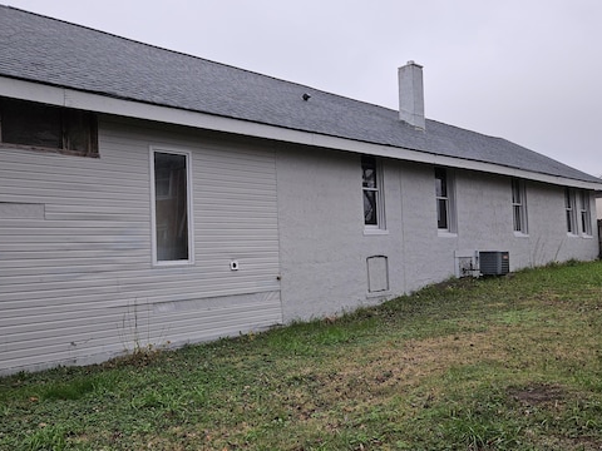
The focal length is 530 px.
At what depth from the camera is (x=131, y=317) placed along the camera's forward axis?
7.15 metres

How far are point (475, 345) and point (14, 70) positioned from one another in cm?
636

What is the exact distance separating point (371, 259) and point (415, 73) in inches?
268

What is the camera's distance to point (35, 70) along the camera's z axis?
20.7ft

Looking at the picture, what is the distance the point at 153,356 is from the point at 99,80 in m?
3.76

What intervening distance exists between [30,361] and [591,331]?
6.98 m

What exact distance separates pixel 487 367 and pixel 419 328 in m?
2.92

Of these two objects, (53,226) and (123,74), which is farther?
(123,74)

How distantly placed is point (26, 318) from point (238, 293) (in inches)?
128

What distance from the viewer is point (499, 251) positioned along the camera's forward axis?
14.6 m

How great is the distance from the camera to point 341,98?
1510cm

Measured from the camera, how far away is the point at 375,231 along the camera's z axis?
11311 millimetres

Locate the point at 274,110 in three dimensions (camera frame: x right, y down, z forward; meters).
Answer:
(-0.50, -2.11, 9.73)

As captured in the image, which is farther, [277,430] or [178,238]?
[178,238]

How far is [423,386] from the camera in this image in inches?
192

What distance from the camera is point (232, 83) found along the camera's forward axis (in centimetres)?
1079

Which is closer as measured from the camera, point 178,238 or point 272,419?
point 272,419

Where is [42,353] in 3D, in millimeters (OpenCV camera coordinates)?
(-3117, 1546, 6307)

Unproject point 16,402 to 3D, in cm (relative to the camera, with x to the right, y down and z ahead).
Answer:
(-270, 168, 497)

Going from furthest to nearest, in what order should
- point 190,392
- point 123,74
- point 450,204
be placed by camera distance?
1. point 450,204
2. point 123,74
3. point 190,392

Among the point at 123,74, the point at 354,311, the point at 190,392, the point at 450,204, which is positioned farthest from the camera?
the point at 450,204

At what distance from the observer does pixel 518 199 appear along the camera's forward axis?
1643cm

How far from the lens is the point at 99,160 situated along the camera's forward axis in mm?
6987
